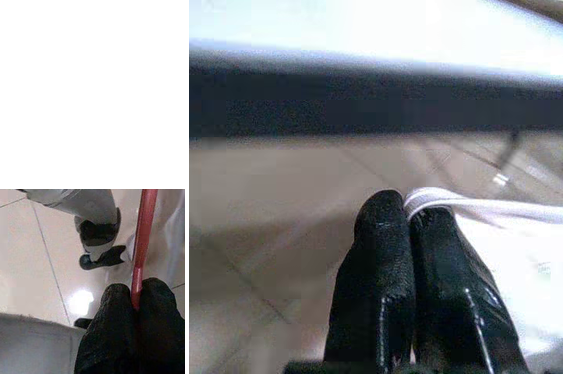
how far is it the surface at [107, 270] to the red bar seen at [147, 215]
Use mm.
739 millimeters.
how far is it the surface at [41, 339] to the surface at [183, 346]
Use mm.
198 millimeters.
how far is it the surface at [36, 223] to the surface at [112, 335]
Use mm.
917 millimeters.
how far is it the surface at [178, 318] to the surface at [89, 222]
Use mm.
431 millimeters.
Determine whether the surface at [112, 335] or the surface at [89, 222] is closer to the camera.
The surface at [112, 335].
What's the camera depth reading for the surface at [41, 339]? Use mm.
238 millimeters.
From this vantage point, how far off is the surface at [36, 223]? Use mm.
916 millimeters.
